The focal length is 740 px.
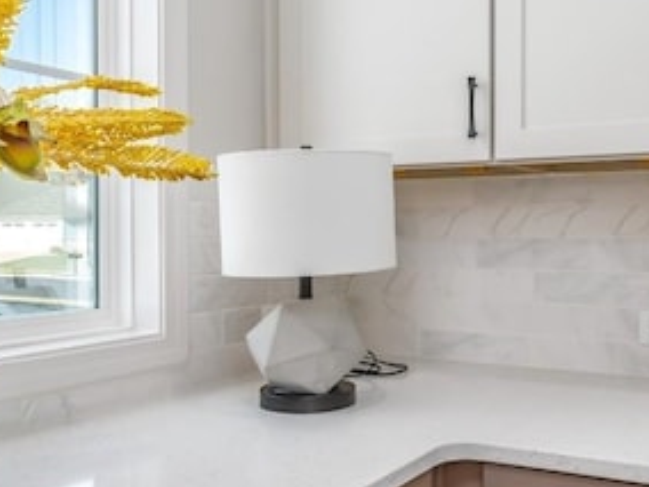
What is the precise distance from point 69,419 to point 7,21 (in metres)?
0.82

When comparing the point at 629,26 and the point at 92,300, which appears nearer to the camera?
the point at 629,26

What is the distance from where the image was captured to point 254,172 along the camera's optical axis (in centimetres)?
136

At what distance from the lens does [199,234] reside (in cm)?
171

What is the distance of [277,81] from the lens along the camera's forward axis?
187 centimetres

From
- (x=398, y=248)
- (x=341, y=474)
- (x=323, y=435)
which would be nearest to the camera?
(x=341, y=474)

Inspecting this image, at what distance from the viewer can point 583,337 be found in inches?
66.9

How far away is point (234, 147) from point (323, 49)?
12.2 inches

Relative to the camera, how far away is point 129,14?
1.65 meters

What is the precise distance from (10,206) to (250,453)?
690 mm

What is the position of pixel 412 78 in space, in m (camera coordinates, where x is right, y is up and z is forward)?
(0.20, 0.36, 1.61)

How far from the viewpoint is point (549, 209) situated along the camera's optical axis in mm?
1752

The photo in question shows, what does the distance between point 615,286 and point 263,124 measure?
94 centimetres

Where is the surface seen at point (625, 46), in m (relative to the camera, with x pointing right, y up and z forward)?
(0.57, 0.37, 1.34)

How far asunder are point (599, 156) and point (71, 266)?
3.56 feet

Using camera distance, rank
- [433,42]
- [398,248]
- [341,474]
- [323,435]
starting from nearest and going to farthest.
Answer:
[341,474]
[323,435]
[433,42]
[398,248]

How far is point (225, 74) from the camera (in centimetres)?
177

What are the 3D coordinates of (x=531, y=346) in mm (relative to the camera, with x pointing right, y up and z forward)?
(514, -255, 1779)

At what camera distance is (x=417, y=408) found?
4.64ft

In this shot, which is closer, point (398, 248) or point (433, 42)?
point (433, 42)

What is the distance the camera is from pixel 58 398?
1409 millimetres

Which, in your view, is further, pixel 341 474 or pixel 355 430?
pixel 355 430

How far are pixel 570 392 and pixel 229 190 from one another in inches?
31.5
